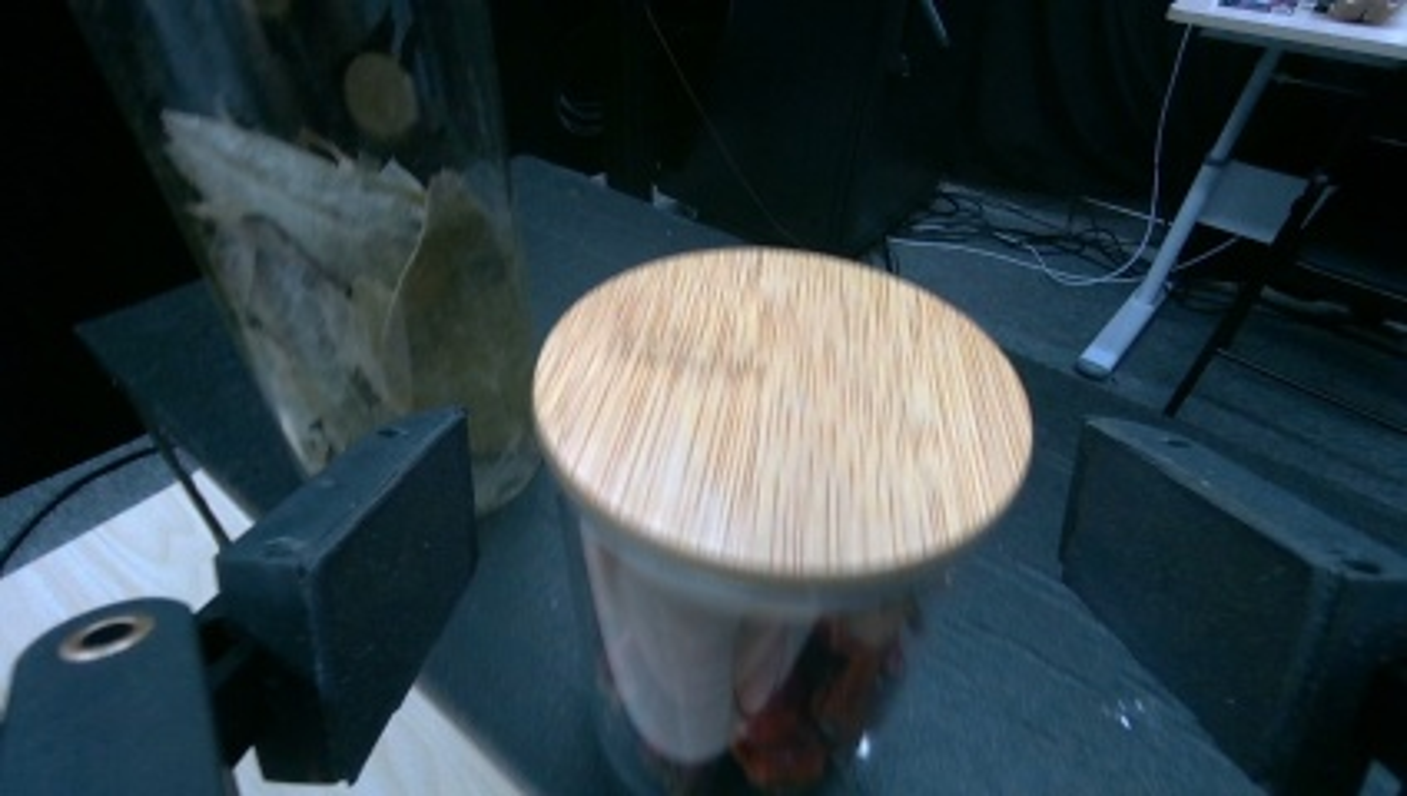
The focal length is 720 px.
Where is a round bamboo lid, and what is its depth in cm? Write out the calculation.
Pixel: (784, 412)
Endpoints: (537, 392), (1028, 445)
Size in pixels = √((1028 − 537)² + (445 − 392)²) = 494 px
Real size ≈ 6.3 cm
Distance from the camera = focal length × real size / size in pixels = 720 × 6.3 / 494 = 9.2 cm
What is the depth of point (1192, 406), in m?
1.524
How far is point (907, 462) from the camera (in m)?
0.088
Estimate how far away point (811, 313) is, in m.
0.112
